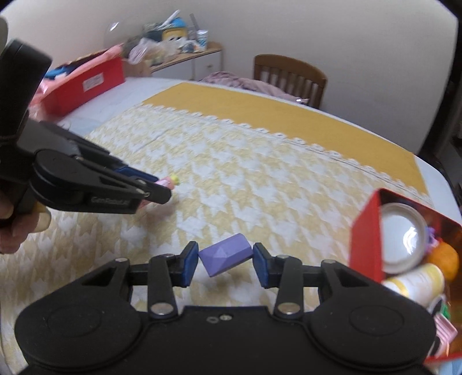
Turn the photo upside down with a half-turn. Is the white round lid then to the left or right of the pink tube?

left

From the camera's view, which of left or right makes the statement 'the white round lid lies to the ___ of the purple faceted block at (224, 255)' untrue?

left

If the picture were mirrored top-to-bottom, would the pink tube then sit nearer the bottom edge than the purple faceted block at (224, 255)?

yes

